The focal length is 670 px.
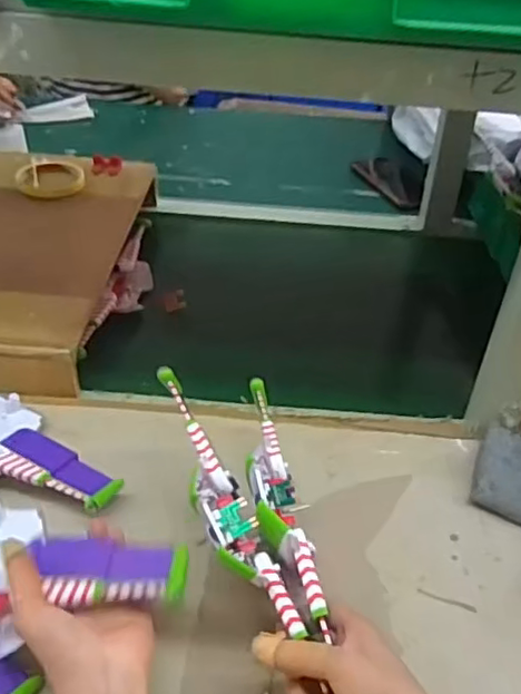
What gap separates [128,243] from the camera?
88.3cm

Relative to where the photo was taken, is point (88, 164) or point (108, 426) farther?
point (88, 164)

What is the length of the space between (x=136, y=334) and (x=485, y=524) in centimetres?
46.4

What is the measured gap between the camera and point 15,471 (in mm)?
582

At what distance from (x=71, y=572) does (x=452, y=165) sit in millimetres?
754

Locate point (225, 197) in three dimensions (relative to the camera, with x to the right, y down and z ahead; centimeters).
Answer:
(-5.2, -22.4, 108.8)

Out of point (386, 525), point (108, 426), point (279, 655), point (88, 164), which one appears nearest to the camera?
point (279, 655)

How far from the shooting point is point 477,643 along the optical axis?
1.622 feet

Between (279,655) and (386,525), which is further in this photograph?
(386,525)

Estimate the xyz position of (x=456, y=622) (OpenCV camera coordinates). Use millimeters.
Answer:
(158, 221, 509)

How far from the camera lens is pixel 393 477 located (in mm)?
623

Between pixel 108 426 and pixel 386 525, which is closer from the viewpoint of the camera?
pixel 386 525

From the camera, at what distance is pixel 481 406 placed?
25.51 inches

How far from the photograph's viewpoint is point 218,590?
0.520 metres

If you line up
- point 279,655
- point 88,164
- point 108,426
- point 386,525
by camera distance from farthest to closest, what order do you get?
point 88,164, point 108,426, point 386,525, point 279,655

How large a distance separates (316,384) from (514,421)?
0.710m

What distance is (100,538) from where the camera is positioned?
1.576ft

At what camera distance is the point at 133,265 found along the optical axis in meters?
0.877

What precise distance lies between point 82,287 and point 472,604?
522 mm

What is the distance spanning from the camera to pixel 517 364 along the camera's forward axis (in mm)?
605

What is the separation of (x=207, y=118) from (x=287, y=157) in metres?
0.251

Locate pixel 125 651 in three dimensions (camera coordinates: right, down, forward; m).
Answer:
(-0.084, 0.191, 0.400)

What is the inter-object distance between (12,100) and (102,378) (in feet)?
2.378
